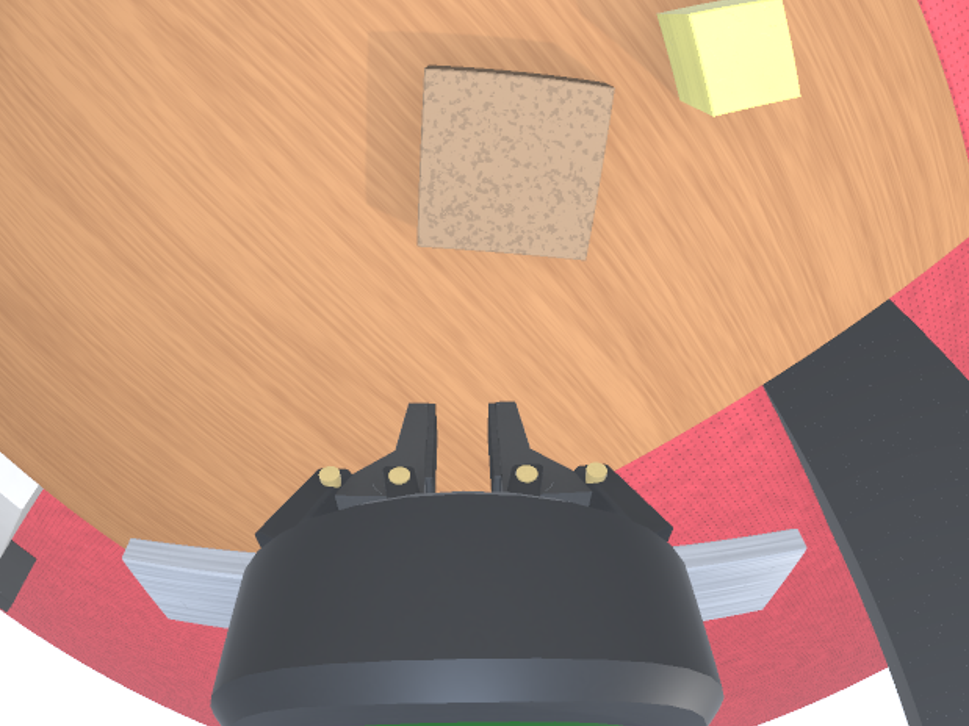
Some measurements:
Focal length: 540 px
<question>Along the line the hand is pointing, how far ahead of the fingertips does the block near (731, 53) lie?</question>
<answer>~0.134 metres</answer>
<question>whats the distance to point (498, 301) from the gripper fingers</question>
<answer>~0.205 metres</answer>
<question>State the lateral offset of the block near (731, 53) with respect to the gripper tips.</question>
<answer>0.124 metres right</answer>
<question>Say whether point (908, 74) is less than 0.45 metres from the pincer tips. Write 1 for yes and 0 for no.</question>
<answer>1</answer>
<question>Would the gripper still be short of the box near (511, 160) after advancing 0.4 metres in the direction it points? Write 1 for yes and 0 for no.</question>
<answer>0</answer>
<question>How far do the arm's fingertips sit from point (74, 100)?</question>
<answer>~0.330 metres</answer>
